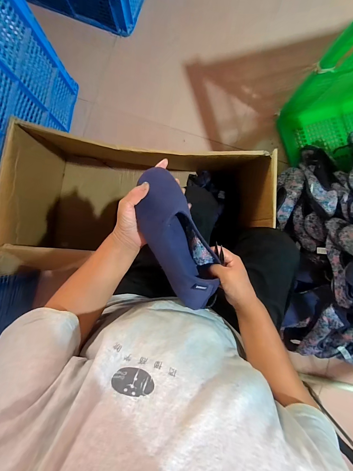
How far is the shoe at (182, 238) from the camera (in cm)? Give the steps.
Edge pixels: (141, 174), (209, 299)
Real span parallel to the image plane ≈ 25.6 cm
Span in the image = √((209 − 141)² + (299 − 174)²) = 142 px
Focal length ≈ 230 px
Depth = focal length × real span ÷ span in the image = 230 × 25.6 ÷ 142 = 41.5 cm
